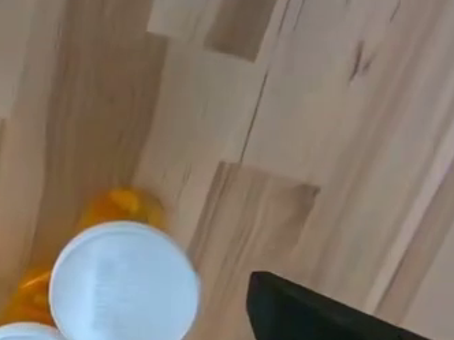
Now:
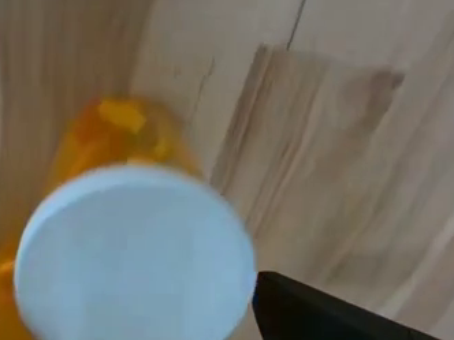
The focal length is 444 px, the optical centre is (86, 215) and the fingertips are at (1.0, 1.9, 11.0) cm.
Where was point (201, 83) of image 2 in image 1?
[182, 184]
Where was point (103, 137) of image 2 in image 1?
[111, 212]
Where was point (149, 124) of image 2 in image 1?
[144, 207]
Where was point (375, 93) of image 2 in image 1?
[301, 199]
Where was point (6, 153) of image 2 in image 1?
[41, 221]
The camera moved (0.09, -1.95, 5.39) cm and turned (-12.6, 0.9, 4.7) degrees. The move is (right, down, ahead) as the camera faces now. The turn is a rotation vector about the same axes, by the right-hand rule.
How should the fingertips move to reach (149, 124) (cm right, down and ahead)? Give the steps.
In image 1: (144, 207)
Lens distortion: small
With the camera's turn undone = (144, 207) rotated by (12.6, -0.9, -4.7) degrees = (134, 103)
Disparity in y = 103 - 124 = -21 px
Pixels from centre = 103 - 215 = -112 px
Depth = (focal length · move down - pixels from centre · move ahead) / disparity = (444 · (-1.95) - (-112) · 5.39) / (-21) = (-865.8 - (-603.68)) / (-21) = -262.12 / (-21) = 12.5 cm
Right of the camera = (x - centre x) · depth / focal length = (149 - 86) · 12.5 / 444 = 1.8 cm
Down from the camera = (y - centre y) · depth / focal length = (124 - 215) · 12.5 / 444 = -2.6 cm
Offset = (right, down, depth) - fingertips = (1.8, -2.6, 12.5) - (1.0, 1.9, 11.0) = (0.8, -4.5, 1.5) cm
If I closed now, would that point be between the fingertips? no
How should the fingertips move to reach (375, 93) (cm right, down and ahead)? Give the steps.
In image 1: (301, 199)
Lens distortion: small
With the camera's turn undone = (301, 199) rotated by (12.6, -0.9, -4.7) degrees = (294, 81)
Disparity in x = 294 - 375 = -81 px
Pixels from centre = 294 - 86 = 208 px
Depth = (focal length · move right - pixels from centre · move ahead) / disparity = (444 · 0.09 - 208 · 5.39) / (-81) = (39.96 - 1121.12) / (-81) = -1081.16 / (-81) = 13.3 cm
Right of the camera ≈ 8.8 cm
Down from the camera ≈ -3.7 cm
Offset = (right, down, depth) - fingertips = (8.8, -3.7, 13.3) - (1.0, 1.9, 11.0) = (7.8, -5.6, 2.3) cm
If I closed now, would that point be between the fingertips? no
